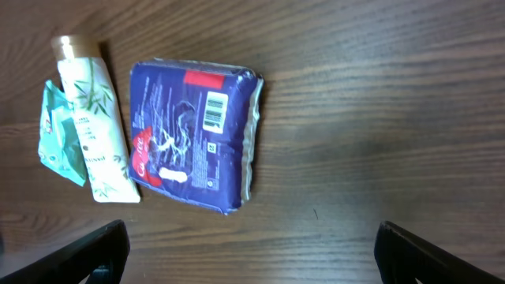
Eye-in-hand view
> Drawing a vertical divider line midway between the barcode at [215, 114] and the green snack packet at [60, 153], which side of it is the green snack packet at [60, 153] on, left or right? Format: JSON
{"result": "left"}
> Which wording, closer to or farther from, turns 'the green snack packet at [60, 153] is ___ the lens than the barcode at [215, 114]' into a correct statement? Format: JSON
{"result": "farther from"}
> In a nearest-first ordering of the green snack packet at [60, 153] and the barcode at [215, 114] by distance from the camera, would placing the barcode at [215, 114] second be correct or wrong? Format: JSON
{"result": "wrong"}
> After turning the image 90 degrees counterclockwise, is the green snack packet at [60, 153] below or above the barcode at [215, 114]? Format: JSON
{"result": "below"}
